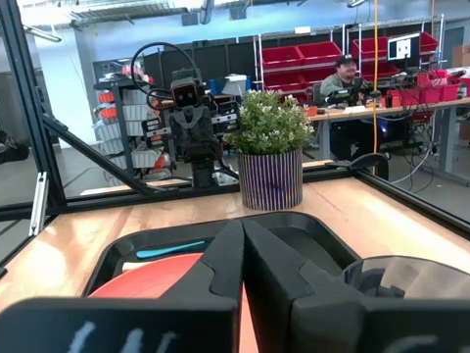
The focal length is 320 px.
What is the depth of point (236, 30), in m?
4.48
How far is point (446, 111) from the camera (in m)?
2.73
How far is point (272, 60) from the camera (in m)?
3.98
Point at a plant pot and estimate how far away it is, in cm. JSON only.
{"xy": [271, 172], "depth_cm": 58.4}
